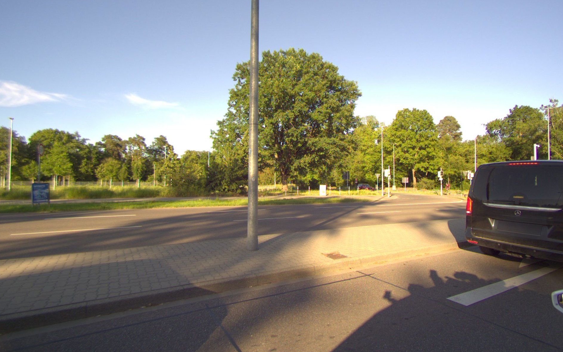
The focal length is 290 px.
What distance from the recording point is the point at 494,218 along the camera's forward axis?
5.23 metres

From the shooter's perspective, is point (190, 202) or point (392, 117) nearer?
point (190, 202)

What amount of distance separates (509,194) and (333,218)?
603 centimetres

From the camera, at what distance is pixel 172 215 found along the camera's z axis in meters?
10.9

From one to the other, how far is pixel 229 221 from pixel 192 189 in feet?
55.1

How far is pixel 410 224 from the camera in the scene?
8472 mm

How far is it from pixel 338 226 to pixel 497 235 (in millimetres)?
4289

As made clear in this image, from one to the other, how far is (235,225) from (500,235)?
638 cm

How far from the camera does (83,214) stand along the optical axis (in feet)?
36.1

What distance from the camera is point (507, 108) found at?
257ft

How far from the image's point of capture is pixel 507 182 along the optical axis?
503 cm

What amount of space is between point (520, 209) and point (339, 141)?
110 ft

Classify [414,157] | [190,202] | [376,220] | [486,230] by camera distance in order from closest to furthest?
1. [486,230]
2. [376,220]
3. [190,202]
4. [414,157]

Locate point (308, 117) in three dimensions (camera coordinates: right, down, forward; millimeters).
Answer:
(3702, -7651, 39614)

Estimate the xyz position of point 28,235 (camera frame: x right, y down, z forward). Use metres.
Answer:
(-6.04, 1.37, 7.02)

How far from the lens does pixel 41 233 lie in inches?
285

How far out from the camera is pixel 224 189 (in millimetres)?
28011

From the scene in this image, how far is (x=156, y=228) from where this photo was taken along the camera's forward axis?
8.18 meters

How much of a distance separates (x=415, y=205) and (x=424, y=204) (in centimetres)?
129

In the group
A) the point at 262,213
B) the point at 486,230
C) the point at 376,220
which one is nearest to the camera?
the point at 486,230

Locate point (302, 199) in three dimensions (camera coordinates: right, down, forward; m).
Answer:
(1.46, 1.61, 20.68)

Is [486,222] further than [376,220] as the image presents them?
No

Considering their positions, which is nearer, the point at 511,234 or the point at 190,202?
the point at 511,234
